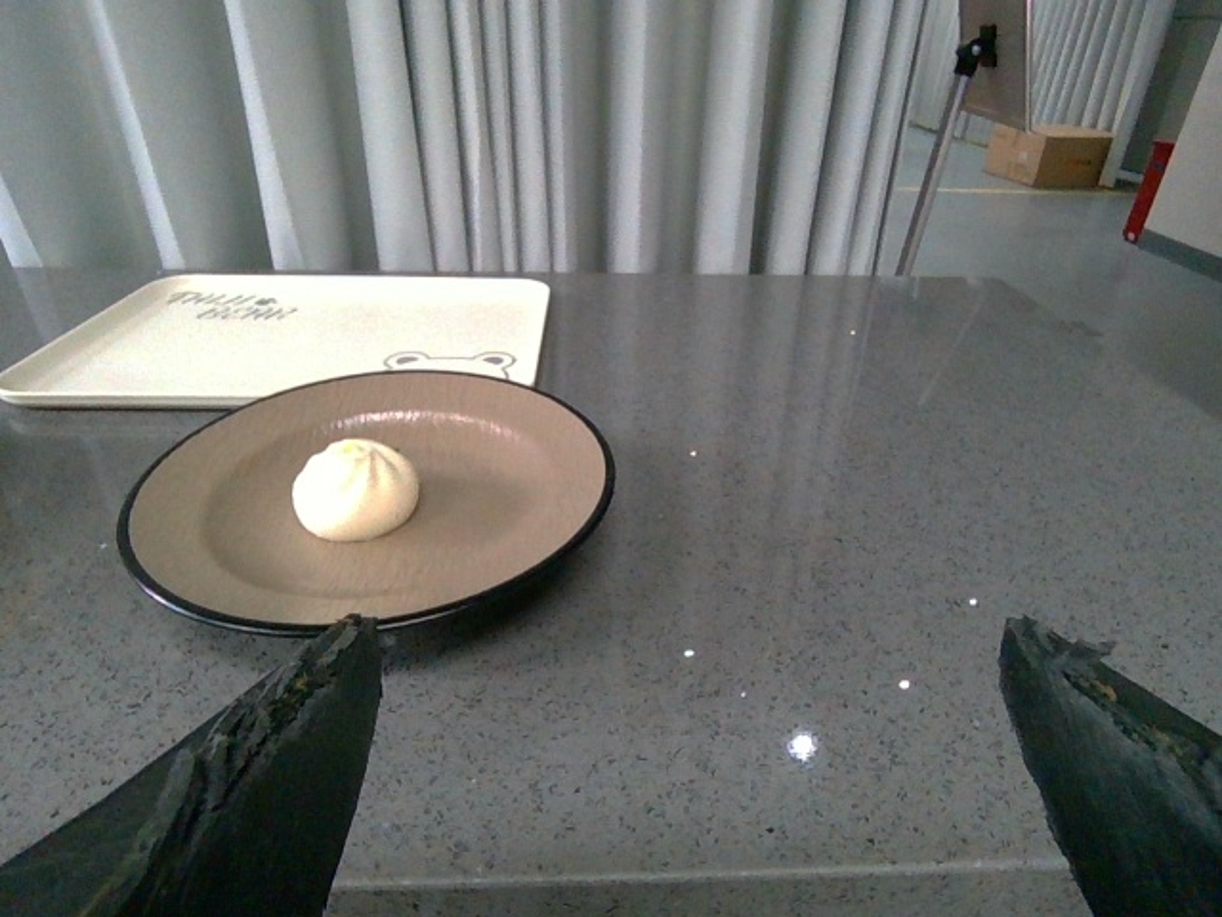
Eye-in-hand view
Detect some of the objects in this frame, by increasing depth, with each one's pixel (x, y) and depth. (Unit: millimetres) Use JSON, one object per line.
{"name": "brown plate", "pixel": [514, 478], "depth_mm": 404}
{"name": "cream rectangular tray", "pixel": [178, 341], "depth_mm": 630}
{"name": "white curtain", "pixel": [703, 136], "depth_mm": 771}

